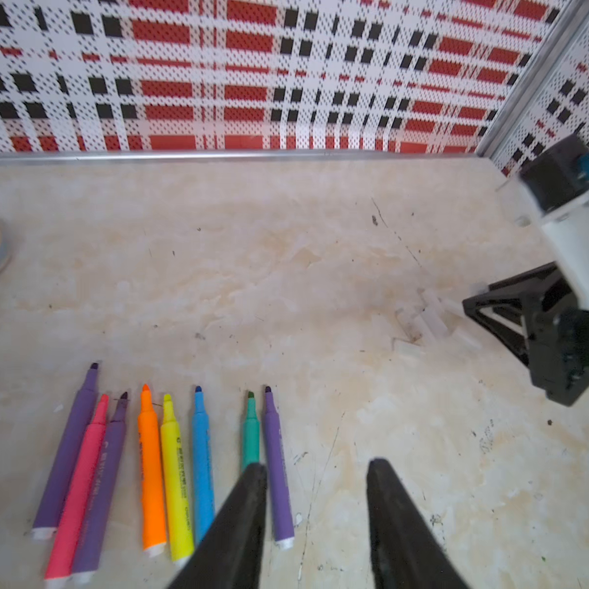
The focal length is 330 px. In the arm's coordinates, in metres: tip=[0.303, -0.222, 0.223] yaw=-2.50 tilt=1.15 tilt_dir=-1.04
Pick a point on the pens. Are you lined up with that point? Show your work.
Pens: at (150, 459)
Where the gripper would land if lowered vertically: (252, 536)
Gap right in the picture ≈ -0.088 m
Gap up in the picture ≈ 0.046 m
Picture right, in the arm's axes = (cos(yaw), sin(yaw)) = (cos(-2.50), sin(-2.50)) = (-0.801, -0.598)
Picture up, in the arm's axes = (-sin(yaw), cos(yaw)) = (0.598, -0.801)
Move = gap right × picture right + gap up × picture up = -0.088 × (-0.801, -0.598) + 0.046 × (0.598, -0.801) = (0.098, 0.016) m
Target = tip + move = (0.303, -0.222) + (0.098, 0.016) = (0.401, -0.206) m
Distance to move = √(0.098² + 0.016²) = 0.099 m
Lined up (within 0.02 m)? 0.099 ≥ 0.02, so no
